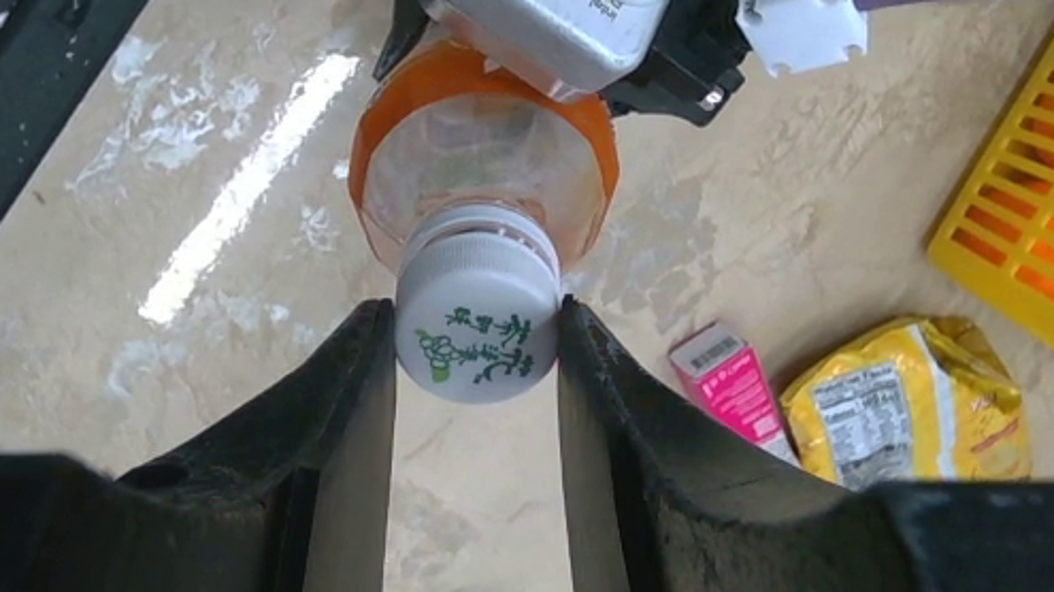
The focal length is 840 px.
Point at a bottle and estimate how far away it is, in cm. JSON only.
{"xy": [484, 182], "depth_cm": 16.7}
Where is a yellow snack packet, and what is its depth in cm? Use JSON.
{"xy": [916, 401], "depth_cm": 48.7}
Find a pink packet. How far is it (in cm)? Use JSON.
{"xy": [716, 365], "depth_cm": 44.9}
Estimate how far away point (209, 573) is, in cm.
5.2
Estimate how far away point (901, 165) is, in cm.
47.7
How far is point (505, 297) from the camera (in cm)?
14.1
